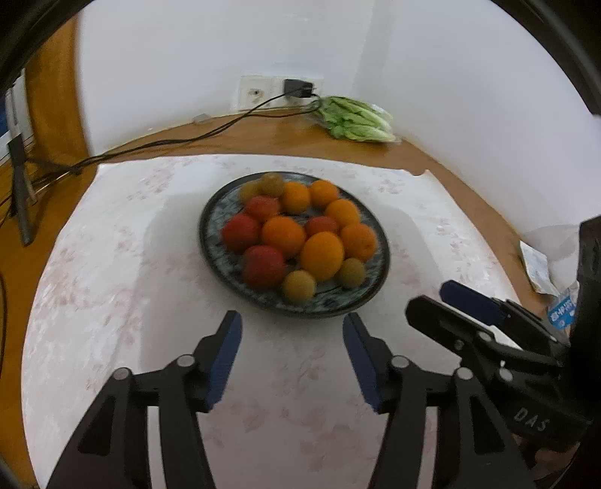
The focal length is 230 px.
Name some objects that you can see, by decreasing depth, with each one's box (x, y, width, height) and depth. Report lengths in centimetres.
1. white wall socket: [236, 75, 87, 36]; 42.0 cm
2. green lettuce: [316, 96, 81, 46]; 42.0 cm
3. black power adapter: [283, 79, 31, 20]; 41.4 cm
4. orange fruit: [310, 180, 29, 29]; 21.8 cm
5. orange fruit: [280, 182, 31, 32]; 21.0 cm
6. orange fruit: [325, 199, 36, 30]; 20.6 cm
7. small brown fruit: [260, 172, 25, 26]; 19.8 cm
8. red fruit: [244, 196, 37, 27]; 19.1 cm
9. red fruit: [305, 216, 34, 21]; 19.0 cm
10. orange fruit: [340, 223, 38, 40]; 18.1 cm
11. round patterned plate: [199, 172, 191, 146]; 17.3 cm
12. red fruit: [221, 213, 40, 41]; 17.2 cm
13. orange fruit: [261, 216, 45, 43]; 17.1 cm
14. orange fruit: [300, 232, 44, 50]; 16.2 cm
15. white floral tablecloth: [22, 155, 495, 334]; 15.5 cm
16. red fruit: [242, 245, 44, 45]; 14.8 cm

